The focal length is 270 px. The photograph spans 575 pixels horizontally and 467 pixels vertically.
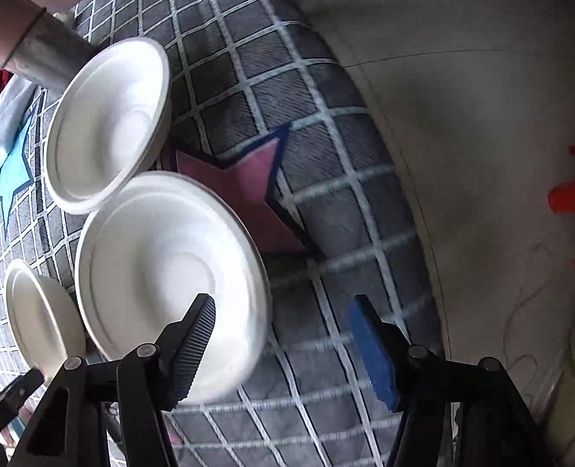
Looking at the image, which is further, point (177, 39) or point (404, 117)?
point (404, 117)

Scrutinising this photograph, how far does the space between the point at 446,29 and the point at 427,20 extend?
0.076m

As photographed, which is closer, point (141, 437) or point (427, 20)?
point (141, 437)

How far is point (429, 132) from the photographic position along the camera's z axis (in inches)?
24.51

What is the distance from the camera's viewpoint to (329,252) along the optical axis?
5.68 inches

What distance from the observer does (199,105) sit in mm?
157

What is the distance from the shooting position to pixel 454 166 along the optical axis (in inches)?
24.26

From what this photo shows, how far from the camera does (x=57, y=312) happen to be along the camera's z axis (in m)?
0.146

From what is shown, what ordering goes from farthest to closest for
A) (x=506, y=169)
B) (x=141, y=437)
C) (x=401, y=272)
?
(x=506, y=169) > (x=401, y=272) > (x=141, y=437)

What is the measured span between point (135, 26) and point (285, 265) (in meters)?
0.269

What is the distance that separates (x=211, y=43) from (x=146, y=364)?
0.665 ft

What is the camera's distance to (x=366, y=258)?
14.1 centimetres

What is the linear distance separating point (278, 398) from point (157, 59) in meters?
0.230

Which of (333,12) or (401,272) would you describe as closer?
(401,272)

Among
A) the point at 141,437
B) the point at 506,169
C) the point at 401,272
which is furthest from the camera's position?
the point at 506,169

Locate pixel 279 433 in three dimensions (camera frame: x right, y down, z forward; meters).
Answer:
(-0.004, 0.139, 0.148)

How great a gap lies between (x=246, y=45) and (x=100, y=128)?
12.8 centimetres

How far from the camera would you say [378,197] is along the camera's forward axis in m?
0.140

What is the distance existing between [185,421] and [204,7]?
34.1cm

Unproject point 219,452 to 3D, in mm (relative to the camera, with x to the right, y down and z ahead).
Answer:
(-52, 176, 156)

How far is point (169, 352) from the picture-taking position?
0.244 feet

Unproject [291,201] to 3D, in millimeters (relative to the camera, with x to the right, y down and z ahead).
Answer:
(2, -17, 147)

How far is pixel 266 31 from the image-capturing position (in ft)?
0.486
